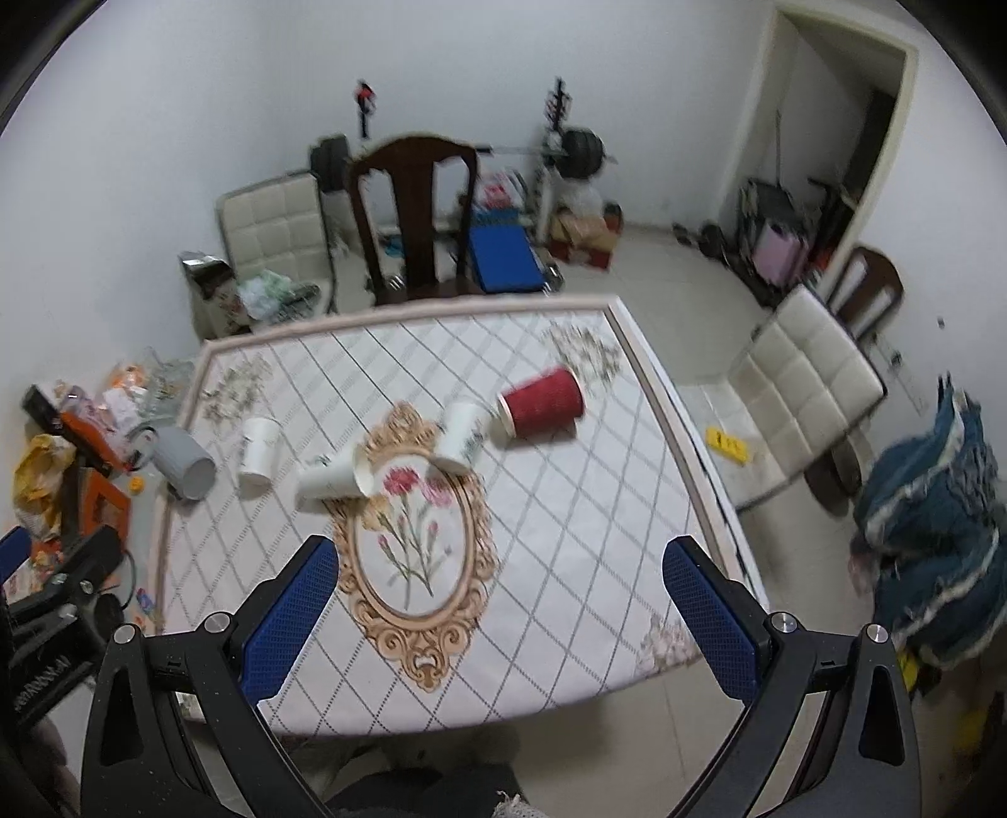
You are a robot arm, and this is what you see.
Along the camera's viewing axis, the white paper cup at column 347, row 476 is 46 cm out.
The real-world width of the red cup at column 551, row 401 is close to 8 cm.
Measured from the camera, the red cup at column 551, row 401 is 54 cm away.
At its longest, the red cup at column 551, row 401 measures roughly 12 cm.
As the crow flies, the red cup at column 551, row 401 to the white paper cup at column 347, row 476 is 29 cm.
